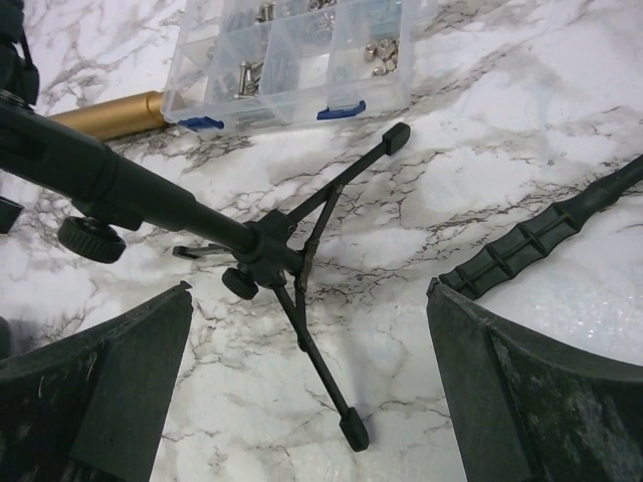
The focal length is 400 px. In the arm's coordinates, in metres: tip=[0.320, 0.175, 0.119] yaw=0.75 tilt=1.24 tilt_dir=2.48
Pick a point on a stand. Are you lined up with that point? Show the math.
Stand: at (117, 193)
Spot straight below the gripper: (385, 326)
Gap right in the picture ≈ -0.045 m
Gap up in the picture ≈ 0.030 m
Picture right, in the arm's axes = (cos(yaw), sin(yaw)) = (cos(0.75), sin(0.75)) = (0.732, 0.682)
Picture up, in the arm's axes = (-sin(yaw), cos(yaw)) = (-0.682, 0.732)
Move = gap right · picture right + gap up · picture up = -0.045 · (0.732, 0.682) + 0.030 · (-0.682, 0.732) = (-0.053, -0.009) m
Goal = tip + move = (0.320, 0.175) + (-0.053, -0.009) = (0.267, 0.166) m
Length of the move = √((-0.053)² + (-0.009)²) = 0.054 m
Lined up (within 0.02 m)? 0.054 ≥ 0.02, so no
